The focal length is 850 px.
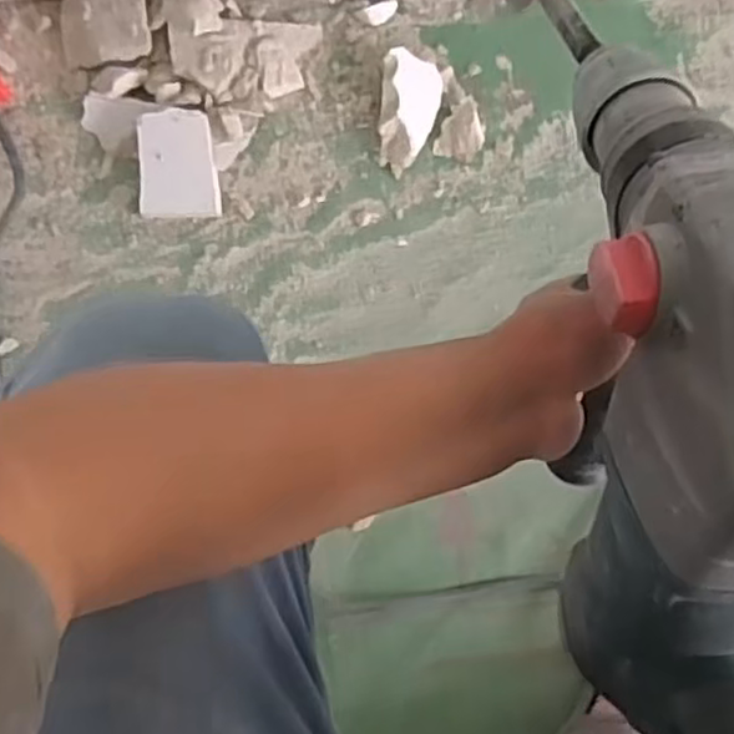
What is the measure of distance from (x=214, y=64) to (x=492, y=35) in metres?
0.255

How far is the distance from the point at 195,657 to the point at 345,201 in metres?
0.479

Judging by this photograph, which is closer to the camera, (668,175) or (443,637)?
(668,175)

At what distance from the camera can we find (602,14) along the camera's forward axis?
2.628 feet

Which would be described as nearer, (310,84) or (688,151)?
(688,151)

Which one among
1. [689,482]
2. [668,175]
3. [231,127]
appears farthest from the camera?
[231,127]

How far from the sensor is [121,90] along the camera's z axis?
72.2cm

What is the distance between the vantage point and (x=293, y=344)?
744 millimetres

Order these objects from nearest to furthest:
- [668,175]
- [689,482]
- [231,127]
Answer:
[689,482] → [668,175] → [231,127]

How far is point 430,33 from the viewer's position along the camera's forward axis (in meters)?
0.783

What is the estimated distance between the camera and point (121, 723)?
0.351 m

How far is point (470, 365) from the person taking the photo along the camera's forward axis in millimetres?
361

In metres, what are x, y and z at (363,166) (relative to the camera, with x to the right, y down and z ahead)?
(-0.003, -0.179, 0.764)

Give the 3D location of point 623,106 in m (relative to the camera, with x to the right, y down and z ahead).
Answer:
(0.121, -0.123, 0.404)

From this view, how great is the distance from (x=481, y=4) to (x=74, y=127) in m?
0.380

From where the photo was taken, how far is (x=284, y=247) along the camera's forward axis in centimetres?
75.0

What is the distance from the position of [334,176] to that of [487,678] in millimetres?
470

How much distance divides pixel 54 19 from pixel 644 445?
63.6 centimetres

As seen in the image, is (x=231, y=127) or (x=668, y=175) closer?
(x=668, y=175)

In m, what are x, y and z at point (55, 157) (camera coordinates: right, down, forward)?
(-0.264, -0.178, 0.732)

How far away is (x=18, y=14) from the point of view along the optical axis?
0.735m

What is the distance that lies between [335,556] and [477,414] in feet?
1.303

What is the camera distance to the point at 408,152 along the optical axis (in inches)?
29.83
